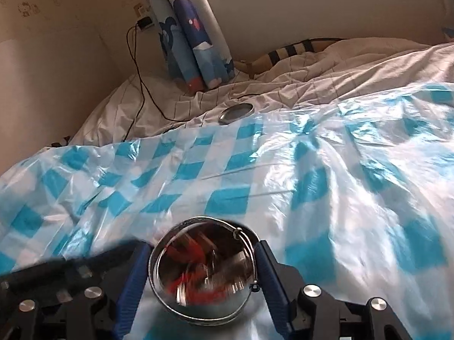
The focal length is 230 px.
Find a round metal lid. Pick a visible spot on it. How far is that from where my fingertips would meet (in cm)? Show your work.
Where the fingertips would meet: at (204, 253), depth ≈ 12.9 cm
Round metal lid: at (235, 111), depth ≈ 62.3 cm
Forward = object depth − fingertip depth = 62.3 − 12.9 = 49.4 cm
Right of the fingertips ≈ 9.0 cm
Down from the fingertips ≈ -25.2 cm
Straight-line distance = √(forward² + right² + down²) = √(49.4² + 9.0² + (-25.2)²) = 56.2 cm
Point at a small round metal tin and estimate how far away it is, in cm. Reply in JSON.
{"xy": [204, 311], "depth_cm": 16.3}
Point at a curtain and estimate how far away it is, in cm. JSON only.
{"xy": [189, 40], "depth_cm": 70.7}
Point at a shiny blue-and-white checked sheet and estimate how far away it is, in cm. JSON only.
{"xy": [334, 201], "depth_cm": 22.0}
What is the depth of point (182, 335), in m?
0.182
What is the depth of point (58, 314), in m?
0.065
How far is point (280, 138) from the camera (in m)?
0.416
